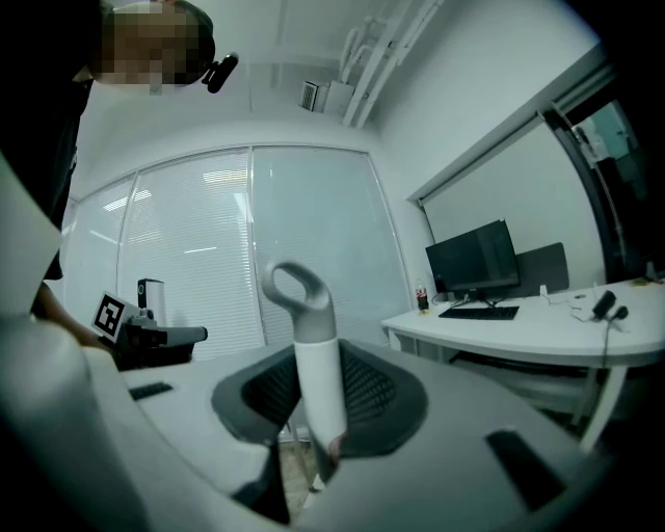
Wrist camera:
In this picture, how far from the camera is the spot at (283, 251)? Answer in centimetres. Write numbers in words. one hundred two centimetres
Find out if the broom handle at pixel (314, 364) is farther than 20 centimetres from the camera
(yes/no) no
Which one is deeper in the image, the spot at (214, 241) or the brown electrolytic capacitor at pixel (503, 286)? no brown electrolytic capacitor visible
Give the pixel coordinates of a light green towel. light green towel not visible
